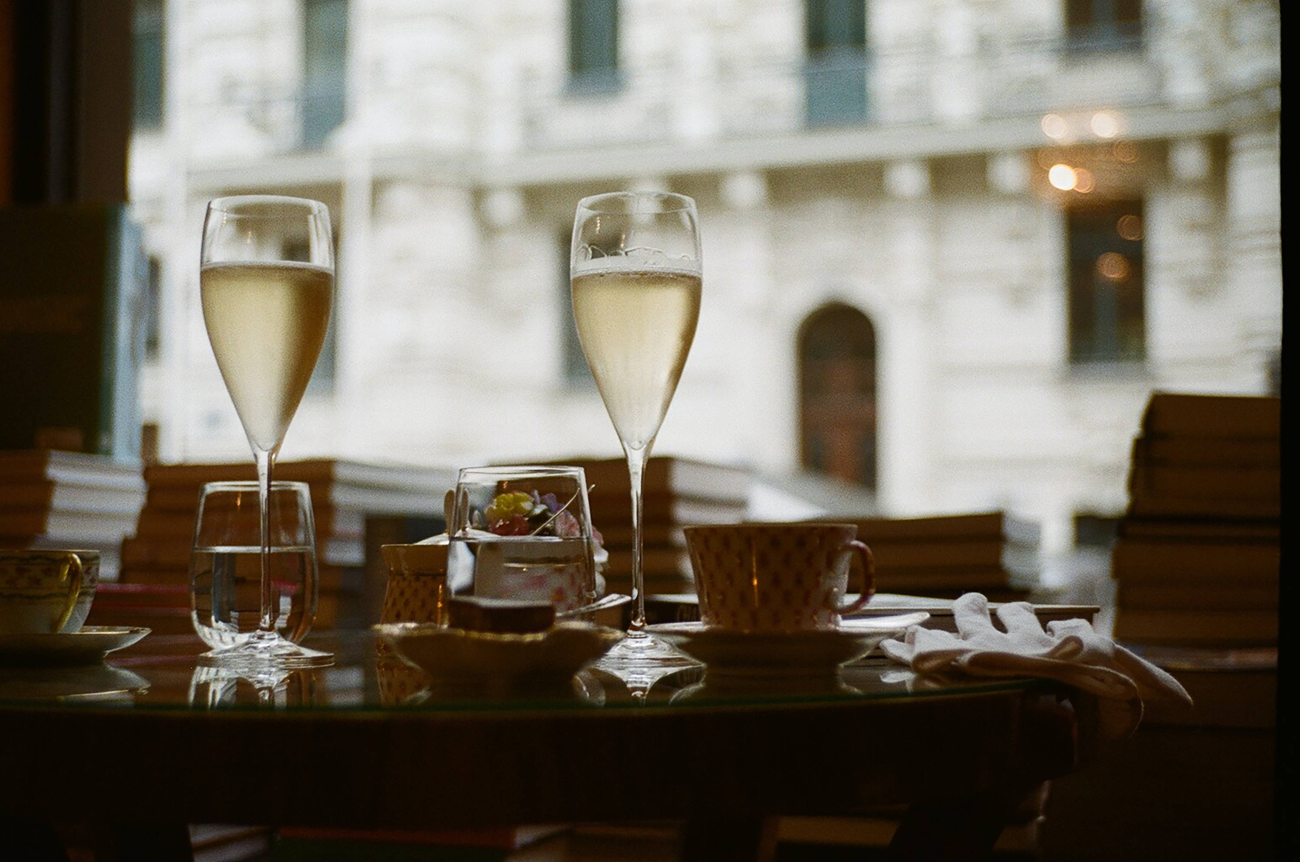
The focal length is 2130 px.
Q1. Can u tell how long the white plate @ column 784, row 645 is
I need it in inches.
A1. 5.1 inches

Q2. distance camera the edible flower garnish
I need it in inches.
A2. 43.1 inches

Q3. how far is it the gold rimmed saucer @ column 498, row 650 to the gold patterned teacup @ column 776, row 575
I need it in inches.
A3. 6.7 inches

